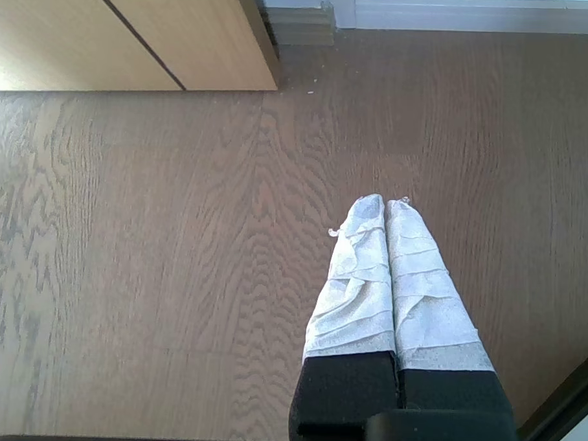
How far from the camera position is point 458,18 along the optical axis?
26.38 inches

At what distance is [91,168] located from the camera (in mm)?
742

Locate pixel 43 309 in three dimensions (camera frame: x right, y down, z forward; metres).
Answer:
(-0.394, 0.142, 0.711)

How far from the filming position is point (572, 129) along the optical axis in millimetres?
630

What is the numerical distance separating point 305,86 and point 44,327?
0.569 meters

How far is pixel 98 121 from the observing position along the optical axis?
75.8 centimetres

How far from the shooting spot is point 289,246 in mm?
663

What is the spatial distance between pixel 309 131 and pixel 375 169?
0.126 meters

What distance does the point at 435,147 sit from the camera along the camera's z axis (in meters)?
0.660

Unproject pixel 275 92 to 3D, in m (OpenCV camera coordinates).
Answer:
(-0.029, -0.215, 0.721)

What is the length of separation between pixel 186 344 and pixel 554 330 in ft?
1.804

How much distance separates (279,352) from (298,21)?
519 mm

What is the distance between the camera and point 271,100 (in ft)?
2.363

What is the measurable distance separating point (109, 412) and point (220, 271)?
266 mm

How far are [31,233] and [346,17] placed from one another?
0.628m

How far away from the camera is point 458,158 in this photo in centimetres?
65.1

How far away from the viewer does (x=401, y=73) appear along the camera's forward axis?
695mm

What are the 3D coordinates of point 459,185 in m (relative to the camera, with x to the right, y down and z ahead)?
(0.260, -0.055, 0.642)
